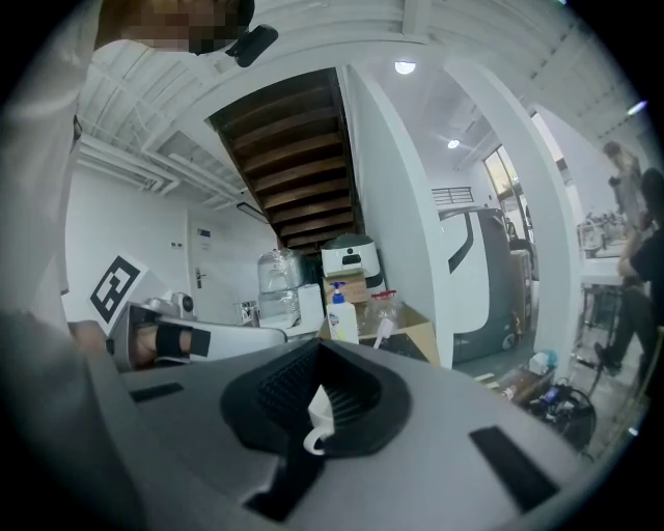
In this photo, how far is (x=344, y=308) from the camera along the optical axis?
0.366 m

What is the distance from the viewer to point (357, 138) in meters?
1.381

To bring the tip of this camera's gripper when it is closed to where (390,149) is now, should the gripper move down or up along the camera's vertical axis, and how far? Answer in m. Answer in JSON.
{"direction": "up", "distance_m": 0.694}

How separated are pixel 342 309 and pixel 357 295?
2.417 ft

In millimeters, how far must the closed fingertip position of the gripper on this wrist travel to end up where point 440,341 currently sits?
780

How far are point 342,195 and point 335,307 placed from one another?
1.896 m

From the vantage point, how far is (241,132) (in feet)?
3.917

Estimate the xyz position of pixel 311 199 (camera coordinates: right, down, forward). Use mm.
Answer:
(-218, -850, 1971)

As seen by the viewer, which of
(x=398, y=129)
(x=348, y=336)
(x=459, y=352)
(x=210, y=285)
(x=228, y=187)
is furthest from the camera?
(x=210, y=285)

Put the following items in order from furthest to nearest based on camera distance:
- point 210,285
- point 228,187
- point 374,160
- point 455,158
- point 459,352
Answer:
point 455,158, point 210,285, point 228,187, point 374,160, point 459,352

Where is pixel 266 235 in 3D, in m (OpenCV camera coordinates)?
(-1.729, -0.784, 4.155)

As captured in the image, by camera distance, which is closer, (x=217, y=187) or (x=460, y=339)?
(x=460, y=339)

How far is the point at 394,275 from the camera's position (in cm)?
118.0

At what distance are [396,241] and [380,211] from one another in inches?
15.88

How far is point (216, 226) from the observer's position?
8.229ft

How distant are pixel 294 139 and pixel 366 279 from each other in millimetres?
1573

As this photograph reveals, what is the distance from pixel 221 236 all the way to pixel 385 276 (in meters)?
2.895

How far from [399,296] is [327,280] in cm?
56.1

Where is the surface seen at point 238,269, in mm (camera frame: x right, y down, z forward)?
(-1855, 104, 2968)

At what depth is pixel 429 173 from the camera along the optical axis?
201.17 inches

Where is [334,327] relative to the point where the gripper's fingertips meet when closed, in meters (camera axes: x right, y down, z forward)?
(0.022, 0.101, 0.258)

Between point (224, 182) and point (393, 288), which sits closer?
point (393, 288)

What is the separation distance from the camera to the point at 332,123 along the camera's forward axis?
122.7cm

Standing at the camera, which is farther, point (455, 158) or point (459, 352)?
point (455, 158)

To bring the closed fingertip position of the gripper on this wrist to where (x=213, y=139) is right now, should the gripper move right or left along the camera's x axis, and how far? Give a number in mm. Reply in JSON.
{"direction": "left", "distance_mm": 1156}

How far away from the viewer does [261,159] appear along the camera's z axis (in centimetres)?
144.7

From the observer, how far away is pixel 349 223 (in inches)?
89.29
